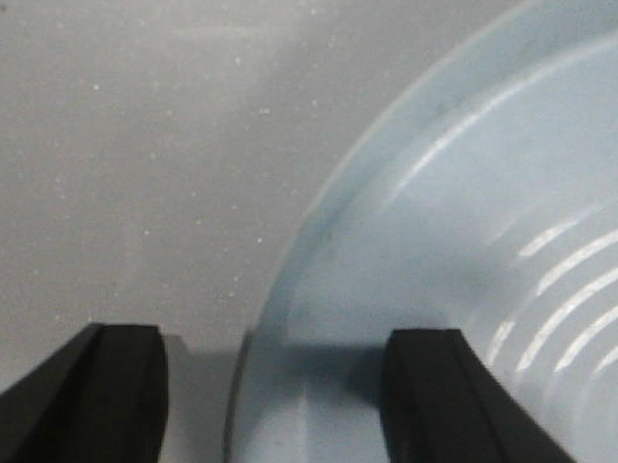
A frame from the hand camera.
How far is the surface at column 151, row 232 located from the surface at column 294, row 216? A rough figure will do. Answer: 3 cm
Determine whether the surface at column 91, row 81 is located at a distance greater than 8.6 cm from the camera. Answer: yes
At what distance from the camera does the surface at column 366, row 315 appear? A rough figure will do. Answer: 12 cm
